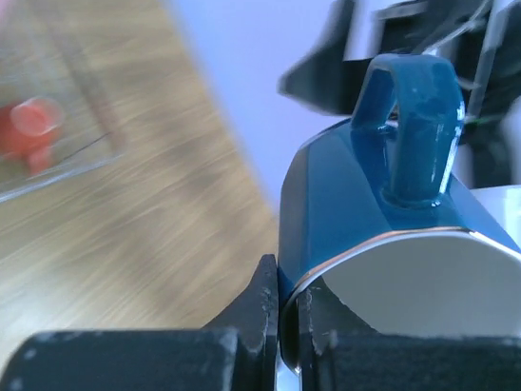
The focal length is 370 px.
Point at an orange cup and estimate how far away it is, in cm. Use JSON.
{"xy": [26, 128], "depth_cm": 40.3}
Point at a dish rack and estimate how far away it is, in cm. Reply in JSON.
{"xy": [34, 53], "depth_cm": 50.9}
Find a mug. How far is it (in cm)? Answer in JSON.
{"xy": [380, 222], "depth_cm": 10.3}
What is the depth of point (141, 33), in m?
0.68
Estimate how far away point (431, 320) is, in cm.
13.7
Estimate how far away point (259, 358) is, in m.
0.04
